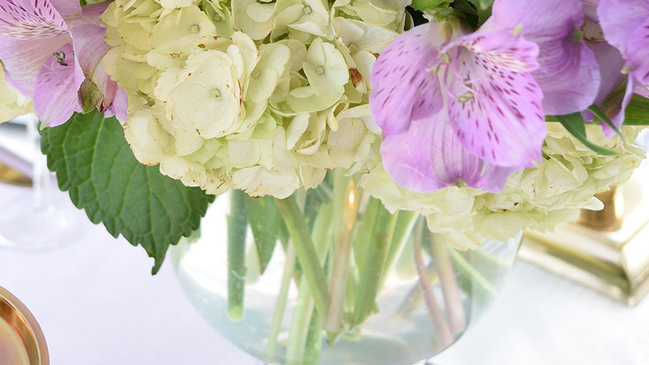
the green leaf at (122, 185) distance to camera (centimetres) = 51.5
